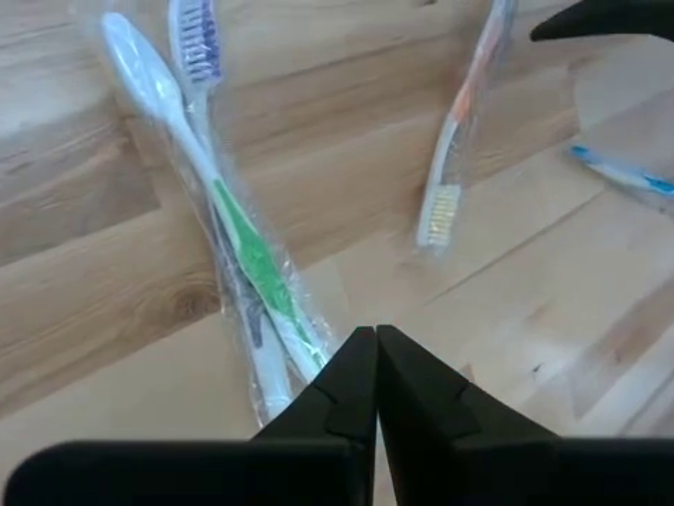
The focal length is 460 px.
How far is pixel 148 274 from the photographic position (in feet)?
0.52

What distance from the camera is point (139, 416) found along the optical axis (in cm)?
15.9

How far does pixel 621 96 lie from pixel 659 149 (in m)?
0.06

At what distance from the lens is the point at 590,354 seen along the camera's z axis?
11.95 inches

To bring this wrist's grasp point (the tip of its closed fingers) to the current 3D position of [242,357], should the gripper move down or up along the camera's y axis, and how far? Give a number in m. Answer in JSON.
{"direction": "down", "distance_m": 0.021}

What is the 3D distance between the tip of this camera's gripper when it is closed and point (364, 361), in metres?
0.03

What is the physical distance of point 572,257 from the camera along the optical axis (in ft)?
0.95

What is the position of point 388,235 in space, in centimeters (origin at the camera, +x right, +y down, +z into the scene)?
(2.4, -0.8, 21.4)

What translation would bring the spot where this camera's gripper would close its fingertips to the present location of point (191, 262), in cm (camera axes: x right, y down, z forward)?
(-6.4, -1.7, 5.8)

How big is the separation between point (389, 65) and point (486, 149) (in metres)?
0.07

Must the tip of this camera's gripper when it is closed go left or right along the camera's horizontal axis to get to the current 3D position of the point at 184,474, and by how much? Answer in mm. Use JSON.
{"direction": "left", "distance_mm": 22}

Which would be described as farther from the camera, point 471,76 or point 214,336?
point 471,76

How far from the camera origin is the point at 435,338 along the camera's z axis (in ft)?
0.76

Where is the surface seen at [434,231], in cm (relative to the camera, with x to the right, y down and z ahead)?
(4.5, -1.0, 21.2)

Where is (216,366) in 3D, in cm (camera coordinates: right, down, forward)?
(-4.6, 4.3, 17.3)

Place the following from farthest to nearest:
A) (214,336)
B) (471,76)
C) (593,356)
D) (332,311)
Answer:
(593,356)
(471,76)
(332,311)
(214,336)

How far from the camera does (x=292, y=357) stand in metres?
0.18

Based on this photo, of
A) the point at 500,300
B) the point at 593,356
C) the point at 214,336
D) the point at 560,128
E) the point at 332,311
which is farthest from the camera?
the point at 593,356

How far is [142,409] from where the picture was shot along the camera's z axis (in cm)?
16.0

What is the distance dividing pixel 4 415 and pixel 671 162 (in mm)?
443

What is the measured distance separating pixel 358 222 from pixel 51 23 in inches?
5.20

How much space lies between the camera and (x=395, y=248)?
216 millimetres

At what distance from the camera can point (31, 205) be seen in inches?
5.58

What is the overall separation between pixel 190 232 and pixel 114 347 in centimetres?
4.7

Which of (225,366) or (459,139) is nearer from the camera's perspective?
(225,366)

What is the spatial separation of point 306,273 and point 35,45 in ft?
0.40

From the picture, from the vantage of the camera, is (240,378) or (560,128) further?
(560,128)
